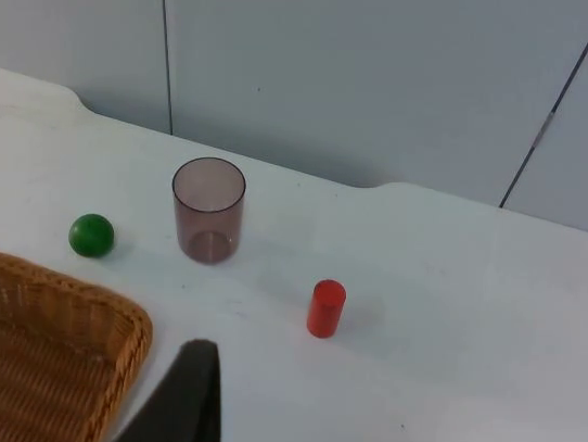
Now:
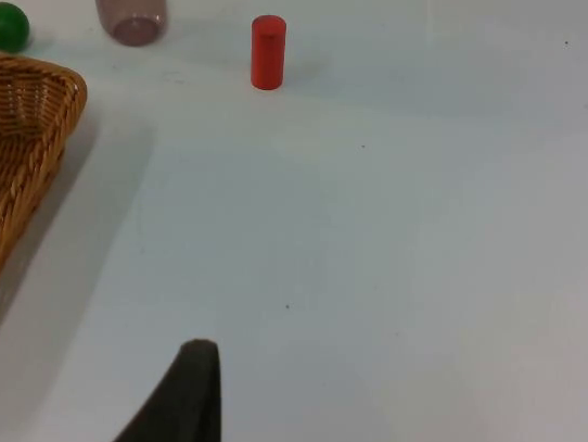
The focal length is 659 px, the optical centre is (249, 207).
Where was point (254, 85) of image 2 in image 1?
[309, 329]
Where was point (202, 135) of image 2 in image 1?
[251, 384]
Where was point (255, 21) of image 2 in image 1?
[318, 285]
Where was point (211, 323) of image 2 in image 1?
out of view
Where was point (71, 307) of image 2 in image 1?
out of view
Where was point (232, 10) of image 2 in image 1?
[301, 230]
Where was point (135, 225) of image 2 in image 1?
out of view
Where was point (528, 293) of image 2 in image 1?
out of view
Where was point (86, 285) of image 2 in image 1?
out of view
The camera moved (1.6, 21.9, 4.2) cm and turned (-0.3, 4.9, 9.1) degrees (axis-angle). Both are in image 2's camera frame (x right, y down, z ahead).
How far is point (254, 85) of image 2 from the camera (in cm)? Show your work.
Same point in image 1: (309, 329)
Lens distortion: small
Corrected for the turn = (309, 329) rotated by (0.3, -4.9, -9.1) degrees = (271, 318)
Disparity in y = 318 - 85 = 233 px
Pixels from centre = 318 - 207 = 111 px
Depth = (focal length × move down - pixels from centre × move ahead) / disparity = (659 × 21.9 - 111 × 4.2) / 233 = (14432.1 - 466.2) / 233 = 13965.9 / 233 = 59.9 cm
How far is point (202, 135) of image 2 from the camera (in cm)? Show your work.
Same point in image 1: (251, 384)
Lens distortion: small
Corrected for the turn = (251, 384) rotated by (0.3, -4.9, -9.1) degrees = (223, 383)
Disparity in y = 383 - 135 = 248 px
Pixels from centre = 383 - 207 = 176 px
Depth = (focal length × move down - pixels from centre × move ahead) / disparity = (659 × 21.9 - 176 × 4.2) / 248 = (14432.1 - 739.2) / 248 = 13692.9 / 248 = 55.2 cm
